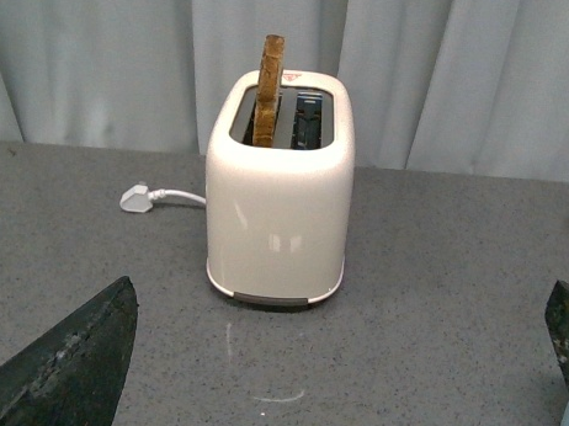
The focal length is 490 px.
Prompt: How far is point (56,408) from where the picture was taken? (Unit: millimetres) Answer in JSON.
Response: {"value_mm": 72}

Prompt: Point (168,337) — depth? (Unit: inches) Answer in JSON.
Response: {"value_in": 17}

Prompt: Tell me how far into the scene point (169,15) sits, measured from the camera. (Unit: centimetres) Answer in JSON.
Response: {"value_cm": 63}

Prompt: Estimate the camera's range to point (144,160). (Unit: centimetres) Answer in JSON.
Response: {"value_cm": 71}

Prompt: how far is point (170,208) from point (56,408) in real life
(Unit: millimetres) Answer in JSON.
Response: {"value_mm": 546}

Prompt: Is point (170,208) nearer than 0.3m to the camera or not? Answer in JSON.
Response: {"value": false}

